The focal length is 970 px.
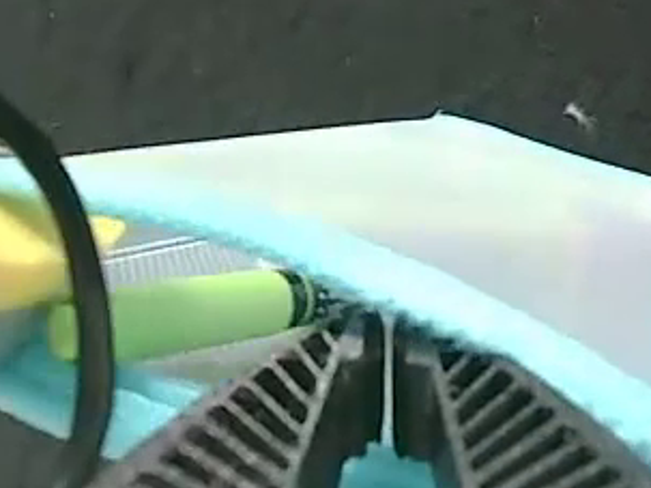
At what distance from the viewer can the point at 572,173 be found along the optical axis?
274mm

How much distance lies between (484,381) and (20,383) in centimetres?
8.1

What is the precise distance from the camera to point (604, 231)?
24.9cm

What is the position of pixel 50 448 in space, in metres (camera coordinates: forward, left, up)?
(0.342, 0.090, -0.067)

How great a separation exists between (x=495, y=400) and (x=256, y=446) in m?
0.028

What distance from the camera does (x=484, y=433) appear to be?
0.112 m

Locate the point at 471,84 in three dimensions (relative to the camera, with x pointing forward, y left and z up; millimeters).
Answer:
(329, -50, 55)

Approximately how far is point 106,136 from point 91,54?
1.59 inches

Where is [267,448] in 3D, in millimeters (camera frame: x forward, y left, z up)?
(106, 6, -21)

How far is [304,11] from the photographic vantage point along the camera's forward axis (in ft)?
1.200

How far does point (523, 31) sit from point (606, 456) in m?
0.252

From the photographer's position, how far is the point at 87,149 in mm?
379

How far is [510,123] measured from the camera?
0.319 m

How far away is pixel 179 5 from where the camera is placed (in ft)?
1.276

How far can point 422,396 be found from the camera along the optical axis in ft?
0.421

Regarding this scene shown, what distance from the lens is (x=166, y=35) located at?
386mm

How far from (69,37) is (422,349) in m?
0.311
